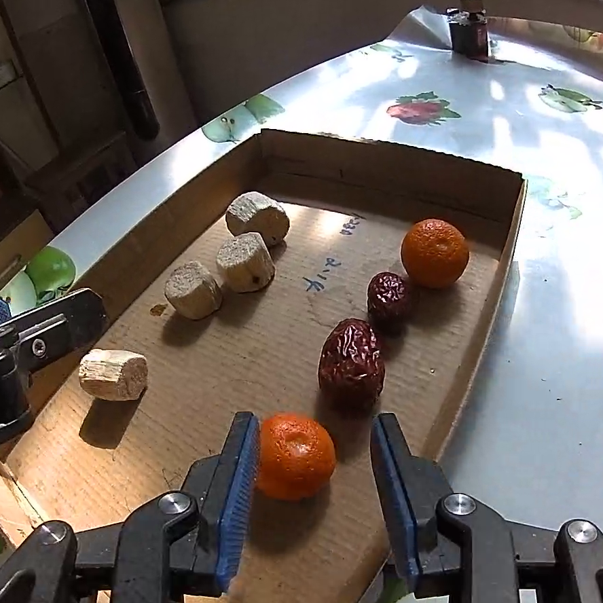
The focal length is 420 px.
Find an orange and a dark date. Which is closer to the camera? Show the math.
Orange: pixel (297, 467), depth ≈ 13.9 cm
Dark date: pixel (350, 366), depth ≈ 16.2 cm
Comparison: 13.9 < 16.2
Closer to the camera: orange
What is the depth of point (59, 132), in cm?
149.4
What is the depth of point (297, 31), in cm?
129.0
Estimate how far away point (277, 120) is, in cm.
37.6
